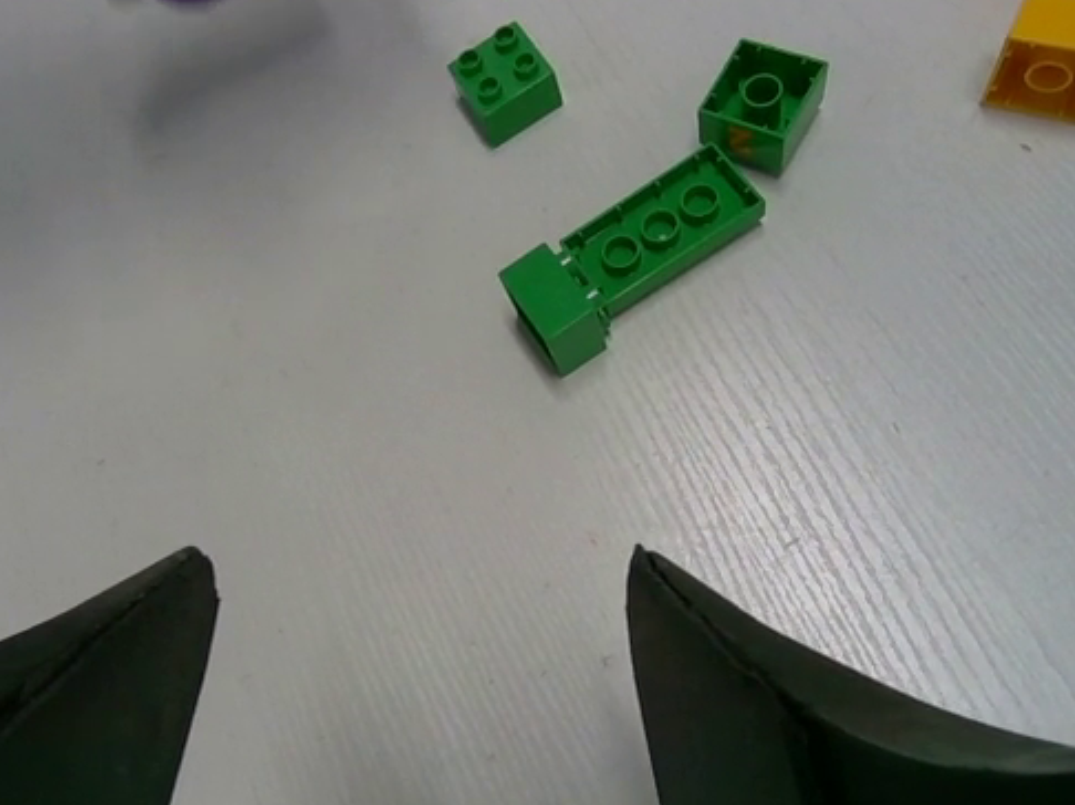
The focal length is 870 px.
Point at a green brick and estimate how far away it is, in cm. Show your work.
Position in the image: (762, 102)
Edges: (717, 79), (808, 125)
Size in pixels = √((808 − 717)² + (125 − 79)²) = 102 px
Actual size ≈ 3.5 cm
Distance = focal length × actual size ÷ size in pixels = 870 × 3.5 ÷ 102 = 29.9 cm
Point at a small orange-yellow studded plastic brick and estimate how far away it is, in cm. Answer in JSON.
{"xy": [1067, 43], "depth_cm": 25.7}
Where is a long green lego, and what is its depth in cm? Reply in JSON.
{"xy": [693, 208], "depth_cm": 30.3}
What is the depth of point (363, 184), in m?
0.355
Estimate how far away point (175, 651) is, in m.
0.131
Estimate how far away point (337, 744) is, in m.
0.294
